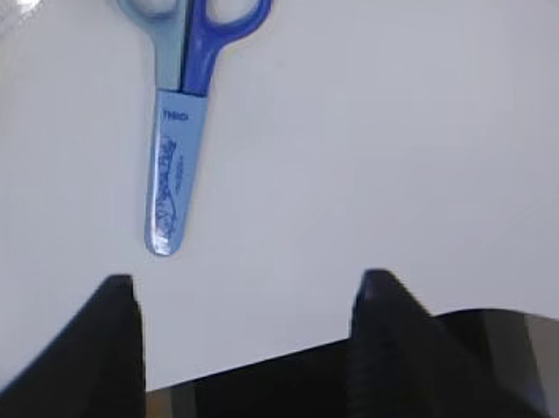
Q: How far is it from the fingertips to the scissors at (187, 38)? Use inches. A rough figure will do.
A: Distance is 6 inches.
